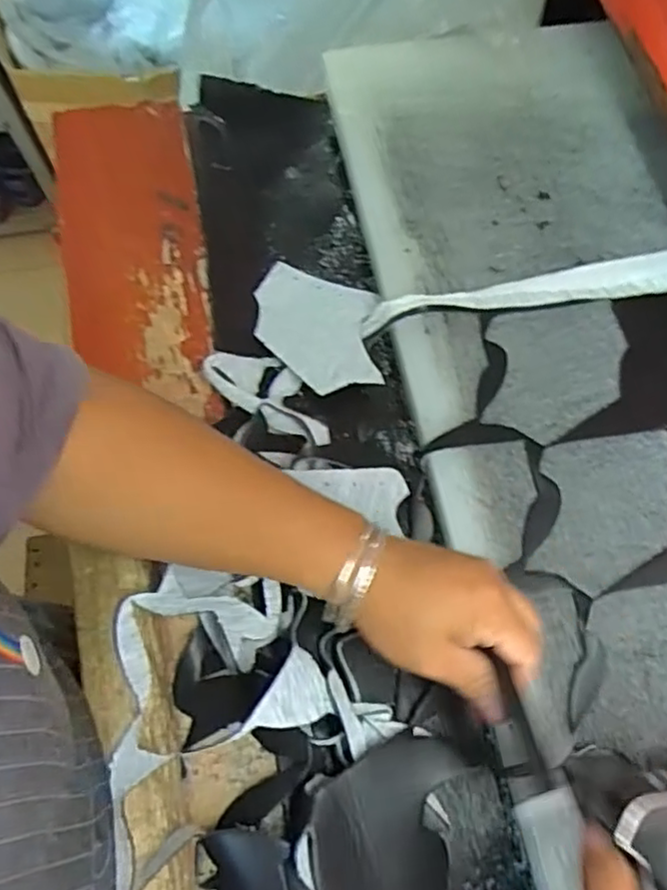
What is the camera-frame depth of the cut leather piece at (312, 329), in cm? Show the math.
Opposite edges: (318, 277), (318, 395)
True span across the view ≈ 9.5 cm
Apparent span = 395 − 277 = 118 px
Focal length ≈ 650 px
Depth = focal length × true span ÷ apparent span = 650 × 9.5 ÷ 118 = 52.3 cm
